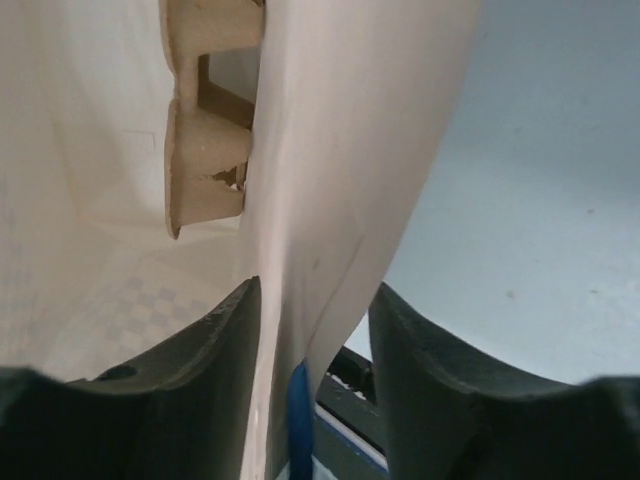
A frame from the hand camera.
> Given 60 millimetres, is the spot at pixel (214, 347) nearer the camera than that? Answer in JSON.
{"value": false}
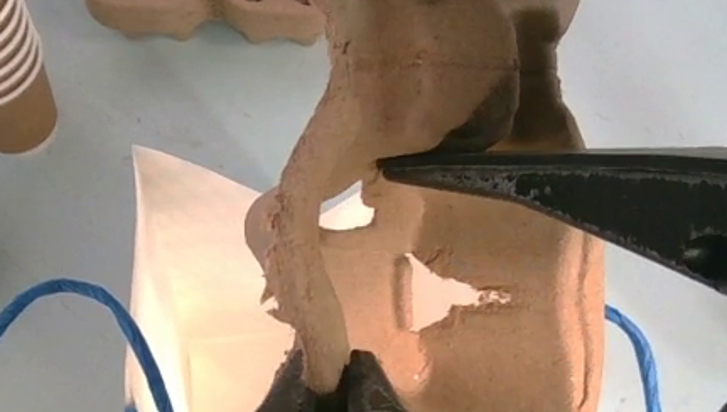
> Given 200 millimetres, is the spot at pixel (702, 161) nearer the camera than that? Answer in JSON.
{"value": true}
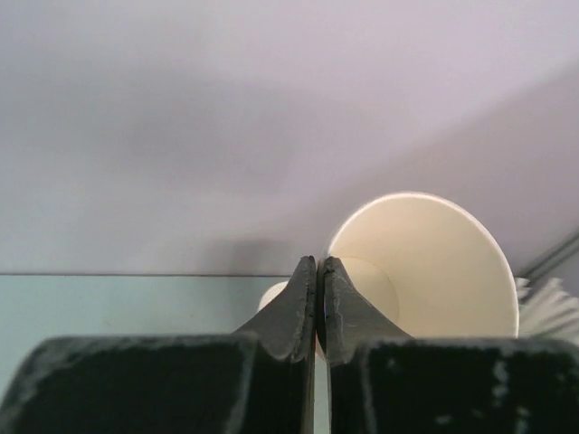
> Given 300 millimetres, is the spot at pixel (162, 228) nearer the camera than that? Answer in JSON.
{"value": false}
